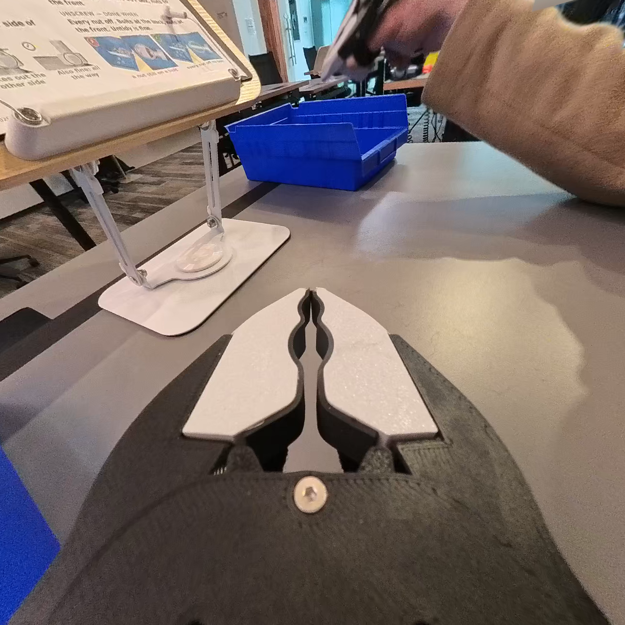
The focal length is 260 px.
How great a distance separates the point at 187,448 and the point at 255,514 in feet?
0.078

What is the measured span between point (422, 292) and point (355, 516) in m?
0.243

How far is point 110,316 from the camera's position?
0.991 ft

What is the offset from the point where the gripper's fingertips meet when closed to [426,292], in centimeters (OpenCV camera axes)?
(11.3, -0.9, 11.7)

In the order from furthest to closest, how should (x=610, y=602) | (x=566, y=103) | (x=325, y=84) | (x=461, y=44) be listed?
1. (x=325, y=84)
2. (x=461, y=44)
3. (x=566, y=103)
4. (x=610, y=602)

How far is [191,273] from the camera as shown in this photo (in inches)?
12.93

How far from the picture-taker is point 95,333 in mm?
285

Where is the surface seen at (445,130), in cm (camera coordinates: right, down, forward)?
(74.1, -101.1, 145.9)

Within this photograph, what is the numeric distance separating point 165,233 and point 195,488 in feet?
1.578

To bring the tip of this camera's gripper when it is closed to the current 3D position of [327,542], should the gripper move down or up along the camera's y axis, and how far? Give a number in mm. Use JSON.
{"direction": "down", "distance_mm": 48}

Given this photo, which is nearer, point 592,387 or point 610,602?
point 610,602

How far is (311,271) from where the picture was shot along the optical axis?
12.22 inches

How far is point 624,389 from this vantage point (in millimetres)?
171

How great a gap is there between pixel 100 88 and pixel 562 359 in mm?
404

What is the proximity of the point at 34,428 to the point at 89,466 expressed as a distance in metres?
0.074

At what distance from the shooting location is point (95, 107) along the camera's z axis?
6.91 inches

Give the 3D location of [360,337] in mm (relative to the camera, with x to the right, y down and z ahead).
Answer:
(17, 9, 93)

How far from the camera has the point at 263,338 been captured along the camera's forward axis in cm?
9.2

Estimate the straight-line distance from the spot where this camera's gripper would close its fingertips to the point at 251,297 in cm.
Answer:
16.4

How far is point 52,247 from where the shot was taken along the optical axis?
94.69 inches

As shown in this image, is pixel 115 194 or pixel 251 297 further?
pixel 115 194

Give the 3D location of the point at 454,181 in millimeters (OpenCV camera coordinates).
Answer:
(235, -218, 435)

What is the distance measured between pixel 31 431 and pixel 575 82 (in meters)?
0.592

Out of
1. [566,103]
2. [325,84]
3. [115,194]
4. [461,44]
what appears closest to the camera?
[566,103]

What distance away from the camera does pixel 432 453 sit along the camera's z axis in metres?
0.059

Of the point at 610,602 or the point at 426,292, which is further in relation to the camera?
the point at 426,292

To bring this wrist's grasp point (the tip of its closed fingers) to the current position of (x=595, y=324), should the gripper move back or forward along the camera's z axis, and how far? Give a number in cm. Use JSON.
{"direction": "forward", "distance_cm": 6.6}
